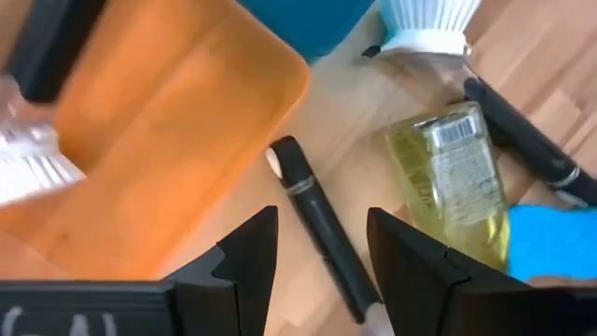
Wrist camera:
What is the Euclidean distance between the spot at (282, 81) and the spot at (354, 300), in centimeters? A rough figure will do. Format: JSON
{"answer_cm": 19}
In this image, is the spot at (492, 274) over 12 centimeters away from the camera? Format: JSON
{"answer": false}
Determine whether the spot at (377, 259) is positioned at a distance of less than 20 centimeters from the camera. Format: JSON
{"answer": true}
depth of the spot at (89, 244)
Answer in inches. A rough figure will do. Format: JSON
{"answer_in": 10}
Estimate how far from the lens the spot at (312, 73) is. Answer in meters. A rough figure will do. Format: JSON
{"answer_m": 0.26}
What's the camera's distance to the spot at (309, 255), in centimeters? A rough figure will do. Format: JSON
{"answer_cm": 27}
